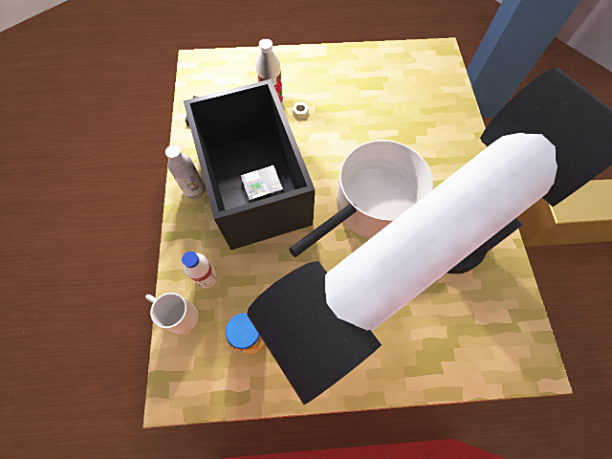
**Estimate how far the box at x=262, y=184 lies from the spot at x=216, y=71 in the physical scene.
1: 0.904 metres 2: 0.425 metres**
2

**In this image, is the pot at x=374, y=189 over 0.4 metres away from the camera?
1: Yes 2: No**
1

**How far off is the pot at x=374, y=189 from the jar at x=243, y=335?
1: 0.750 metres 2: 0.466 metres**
2

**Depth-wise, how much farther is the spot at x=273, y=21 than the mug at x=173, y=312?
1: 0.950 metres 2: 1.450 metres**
2

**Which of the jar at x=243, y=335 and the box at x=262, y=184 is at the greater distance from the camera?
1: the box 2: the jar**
1

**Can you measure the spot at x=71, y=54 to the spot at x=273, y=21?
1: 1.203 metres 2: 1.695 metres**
1

